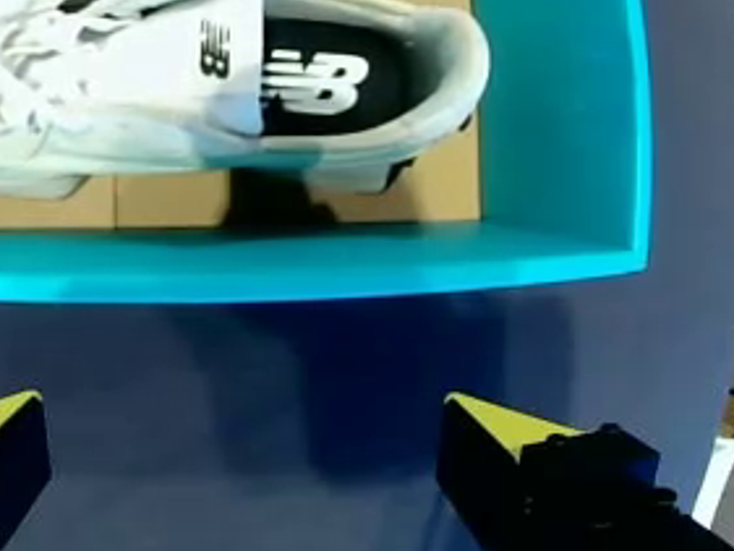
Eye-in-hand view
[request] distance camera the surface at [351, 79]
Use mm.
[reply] 246 mm
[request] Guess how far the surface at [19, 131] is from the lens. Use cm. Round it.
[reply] 17 cm
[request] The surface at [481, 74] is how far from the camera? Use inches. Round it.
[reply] 7 in
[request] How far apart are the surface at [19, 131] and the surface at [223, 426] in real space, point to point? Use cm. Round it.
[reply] 20 cm
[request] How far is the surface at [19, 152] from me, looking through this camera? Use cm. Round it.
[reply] 18 cm
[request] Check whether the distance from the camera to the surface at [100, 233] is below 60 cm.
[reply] yes
